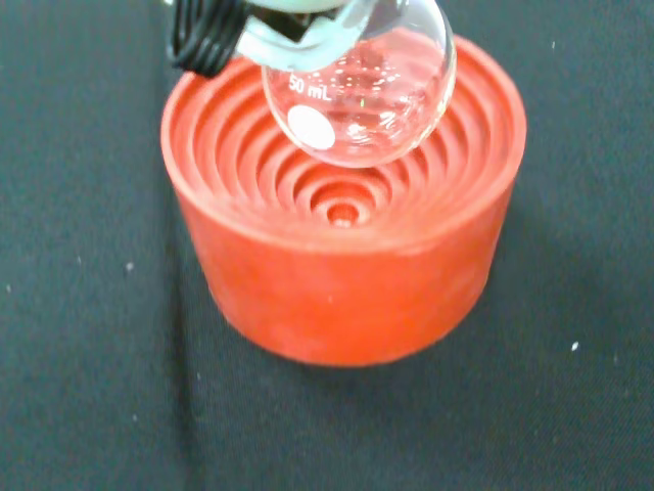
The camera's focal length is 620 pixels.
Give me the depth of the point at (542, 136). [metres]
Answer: 0.232 metres
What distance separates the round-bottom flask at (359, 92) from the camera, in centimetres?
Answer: 14.9 centimetres
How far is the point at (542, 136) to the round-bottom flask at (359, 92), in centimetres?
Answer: 11.0 centimetres
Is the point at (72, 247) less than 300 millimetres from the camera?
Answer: yes
